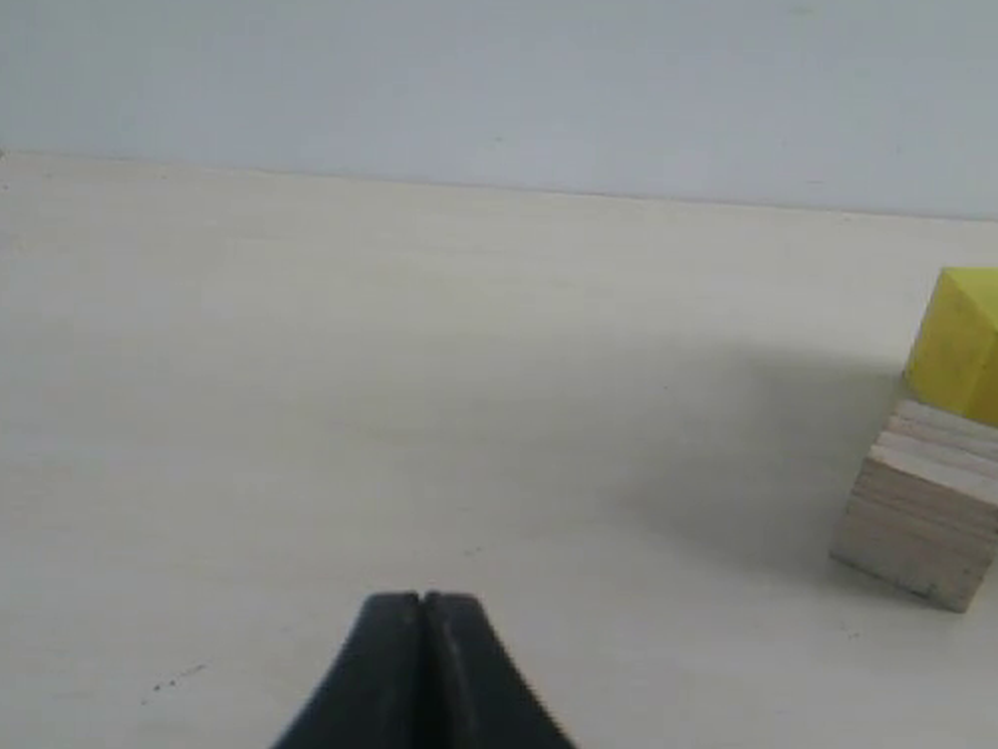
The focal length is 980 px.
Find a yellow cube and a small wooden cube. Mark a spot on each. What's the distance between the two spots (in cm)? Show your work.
Yellow cube: at (985, 361), depth ≈ 41.7 cm
Small wooden cube: at (939, 485), depth ≈ 34.4 cm
Gap in the image plane ≈ 7.4 cm
Depth gap = 41.7 - 34.4 = 7.3 cm
Straight-line distance = sqrt(gap in the image plane^2 + depth gap^2) = sqrt(7.4^2 + 7.3^2) = 10.4 cm
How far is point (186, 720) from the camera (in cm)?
31.4
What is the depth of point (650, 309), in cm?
53.7
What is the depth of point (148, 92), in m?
0.654
